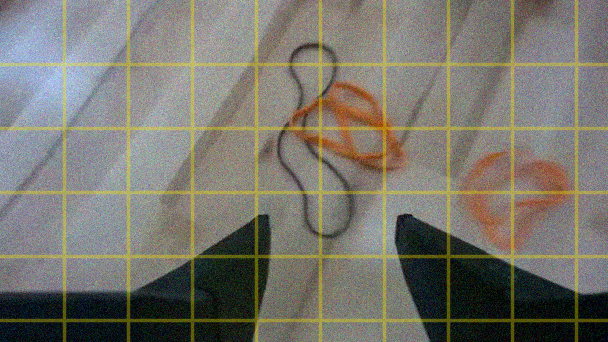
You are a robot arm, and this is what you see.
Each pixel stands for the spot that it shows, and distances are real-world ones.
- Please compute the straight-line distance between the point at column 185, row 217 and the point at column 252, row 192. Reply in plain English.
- approx 48 millimetres
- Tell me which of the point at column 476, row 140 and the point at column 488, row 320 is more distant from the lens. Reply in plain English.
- That's the point at column 476, row 140.
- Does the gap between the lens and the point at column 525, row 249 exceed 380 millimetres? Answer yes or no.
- No.
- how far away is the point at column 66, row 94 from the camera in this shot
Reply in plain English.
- Close to 234 millimetres.
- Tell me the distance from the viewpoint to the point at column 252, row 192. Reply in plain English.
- It's roughly 213 millimetres from the lens.
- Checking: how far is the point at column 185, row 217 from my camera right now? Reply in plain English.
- Close to 210 millimetres.
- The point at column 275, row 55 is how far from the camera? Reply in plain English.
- The camera is 239 millimetres from the point at column 275, row 55.
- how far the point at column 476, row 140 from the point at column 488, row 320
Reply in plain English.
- 188 millimetres
